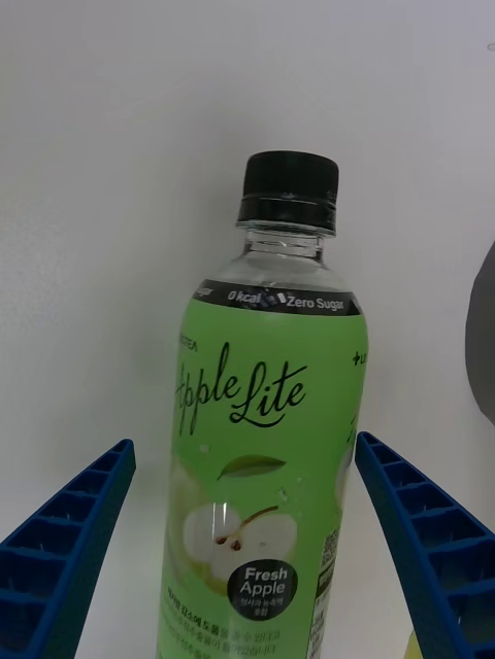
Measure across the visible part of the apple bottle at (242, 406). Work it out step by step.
Real size ≈ 5.9 cm
Edges: (174, 401), (358, 415)
Apparent size = √((358 - 174)² + (415 - 401)²) = 185 px
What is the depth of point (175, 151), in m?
0.15
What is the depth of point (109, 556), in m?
0.17
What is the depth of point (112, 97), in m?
0.14
